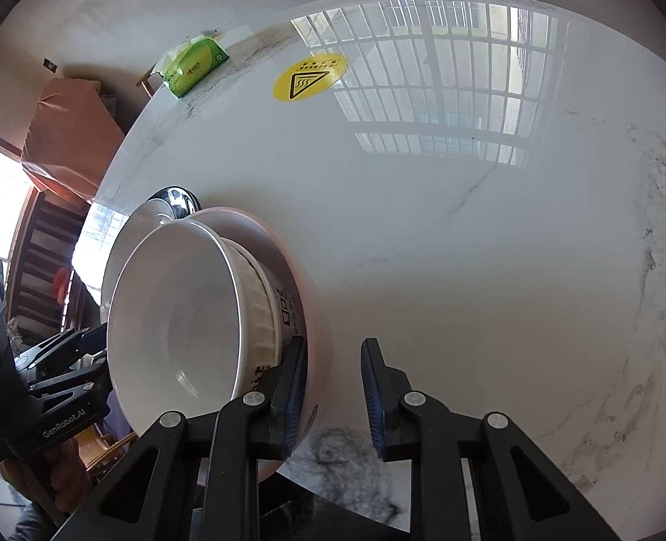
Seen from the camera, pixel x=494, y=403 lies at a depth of 5.1 inches.
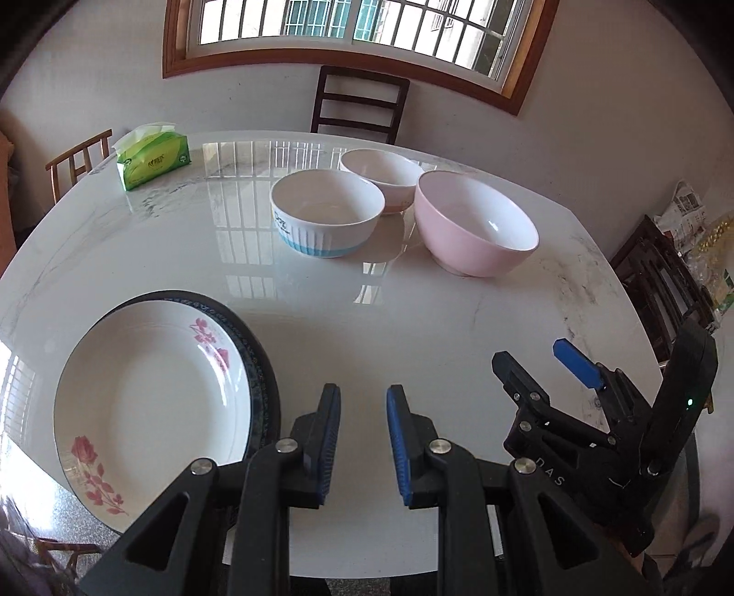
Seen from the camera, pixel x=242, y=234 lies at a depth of 11.4 inches.
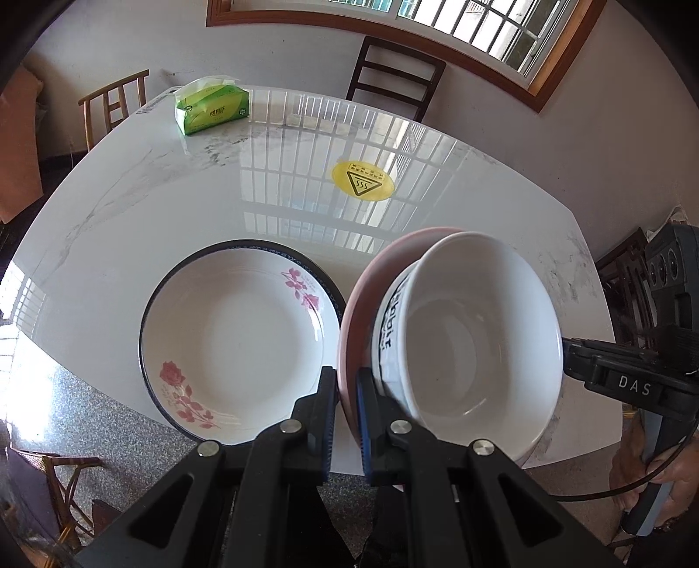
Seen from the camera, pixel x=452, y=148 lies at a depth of 20.2 inches.
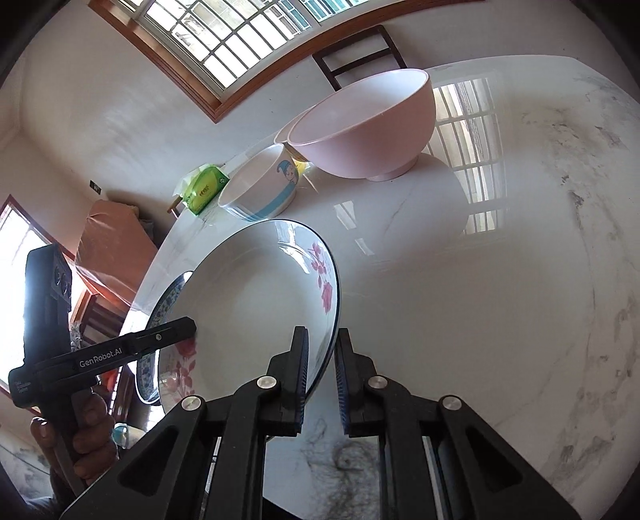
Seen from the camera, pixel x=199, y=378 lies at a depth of 6.2 inches.
